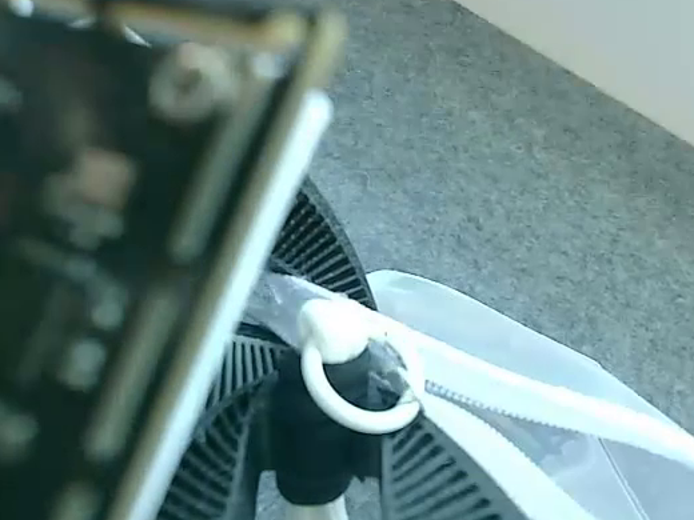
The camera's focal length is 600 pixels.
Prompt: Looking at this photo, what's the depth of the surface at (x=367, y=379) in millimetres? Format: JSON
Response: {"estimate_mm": 108}

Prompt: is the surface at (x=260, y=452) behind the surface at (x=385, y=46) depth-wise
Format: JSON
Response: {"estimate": false}

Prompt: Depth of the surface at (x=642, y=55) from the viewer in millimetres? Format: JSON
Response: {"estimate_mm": 463}

